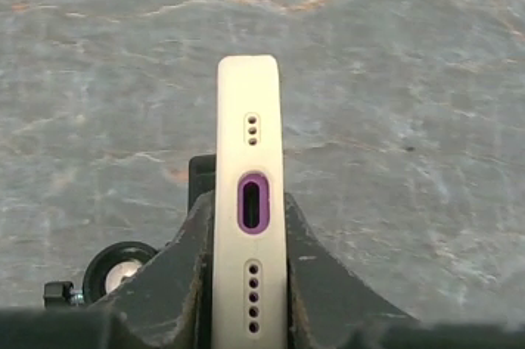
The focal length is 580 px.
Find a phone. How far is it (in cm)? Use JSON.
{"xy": [249, 261], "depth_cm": 9.1}
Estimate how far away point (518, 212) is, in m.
0.379
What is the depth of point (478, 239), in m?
0.369
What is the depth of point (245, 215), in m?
0.098
